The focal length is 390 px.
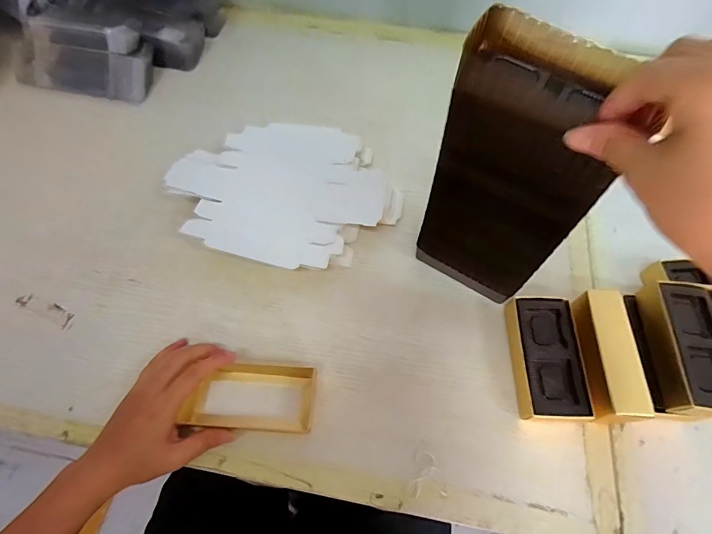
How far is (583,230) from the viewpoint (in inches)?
18.35

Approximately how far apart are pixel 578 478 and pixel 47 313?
0.549 m

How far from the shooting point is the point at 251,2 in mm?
644

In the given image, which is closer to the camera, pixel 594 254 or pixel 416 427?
pixel 416 427

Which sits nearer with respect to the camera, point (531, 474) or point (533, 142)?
point (533, 142)

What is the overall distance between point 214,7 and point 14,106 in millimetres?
327

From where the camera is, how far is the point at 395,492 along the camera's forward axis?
1.103 feet

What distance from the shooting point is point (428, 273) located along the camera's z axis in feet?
1.434

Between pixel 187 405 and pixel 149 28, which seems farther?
pixel 149 28

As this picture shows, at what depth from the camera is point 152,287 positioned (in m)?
0.431

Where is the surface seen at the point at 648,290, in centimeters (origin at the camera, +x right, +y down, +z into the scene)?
(28.7, 2.3, 37.8)

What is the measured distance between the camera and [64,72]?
63.4 cm

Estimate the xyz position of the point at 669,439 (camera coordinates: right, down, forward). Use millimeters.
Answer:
(297, 163, 365)

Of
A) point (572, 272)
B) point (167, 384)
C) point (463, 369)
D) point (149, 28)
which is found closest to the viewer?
point (167, 384)

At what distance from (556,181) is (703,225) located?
0.139 metres

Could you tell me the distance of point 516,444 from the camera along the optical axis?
356 mm

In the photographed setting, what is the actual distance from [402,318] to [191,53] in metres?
0.510

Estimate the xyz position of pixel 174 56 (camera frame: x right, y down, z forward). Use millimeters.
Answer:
(-269, -310, 569)

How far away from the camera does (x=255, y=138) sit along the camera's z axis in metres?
0.501

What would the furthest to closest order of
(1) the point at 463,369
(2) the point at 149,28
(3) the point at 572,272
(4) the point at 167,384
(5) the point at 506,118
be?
(2) the point at 149,28 → (3) the point at 572,272 → (1) the point at 463,369 → (4) the point at 167,384 → (5) the point at 506,118

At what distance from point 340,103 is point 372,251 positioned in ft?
0.809

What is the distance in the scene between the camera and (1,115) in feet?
1.842

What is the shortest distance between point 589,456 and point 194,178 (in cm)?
49.6
